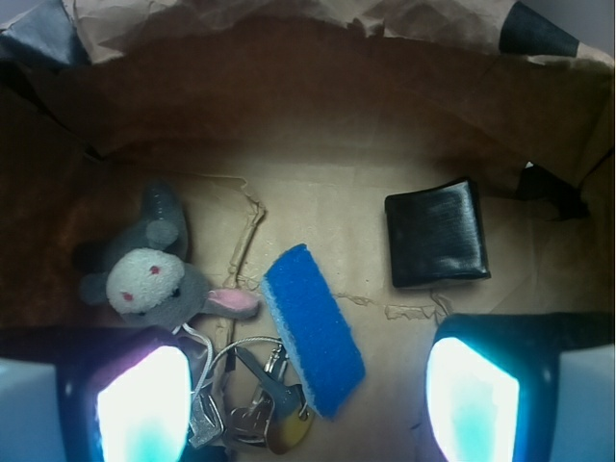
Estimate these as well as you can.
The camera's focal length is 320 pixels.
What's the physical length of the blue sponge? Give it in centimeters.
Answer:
6.9 centimeters
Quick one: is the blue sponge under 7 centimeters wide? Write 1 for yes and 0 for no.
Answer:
1
